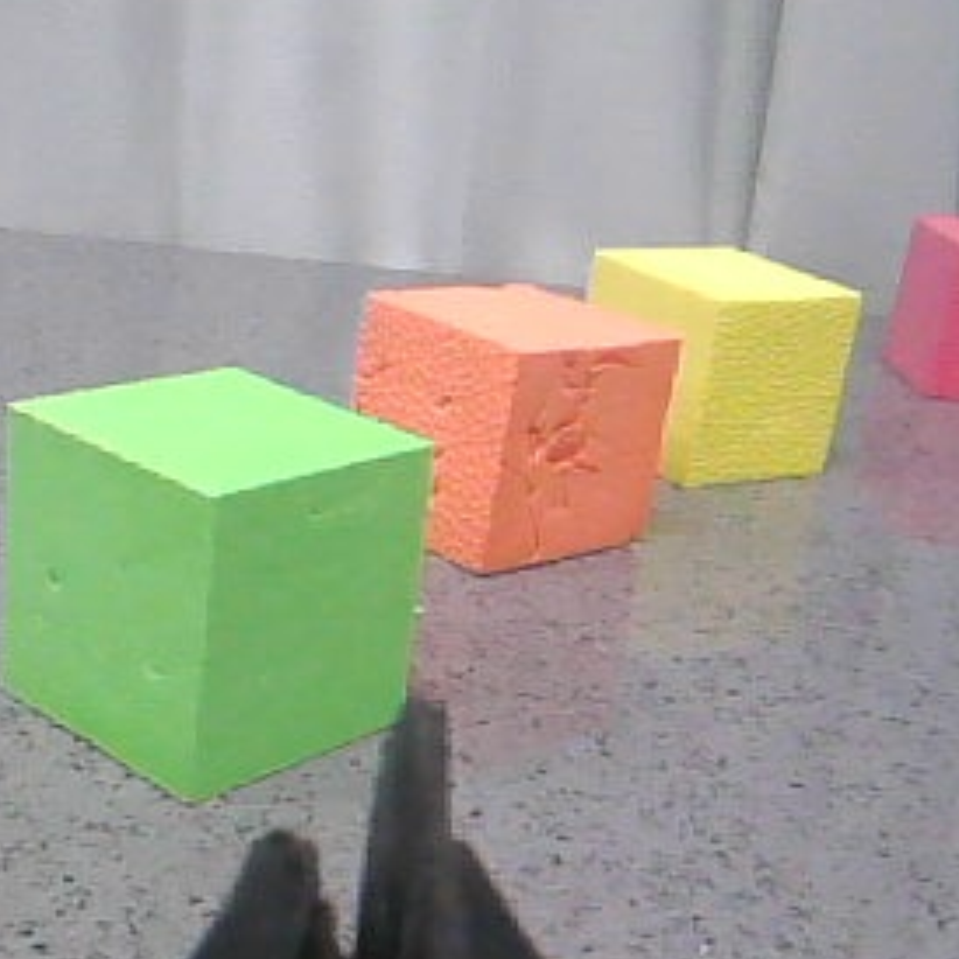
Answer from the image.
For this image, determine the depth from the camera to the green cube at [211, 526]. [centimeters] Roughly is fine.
About 30 cm
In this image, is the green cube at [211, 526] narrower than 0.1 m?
Yep
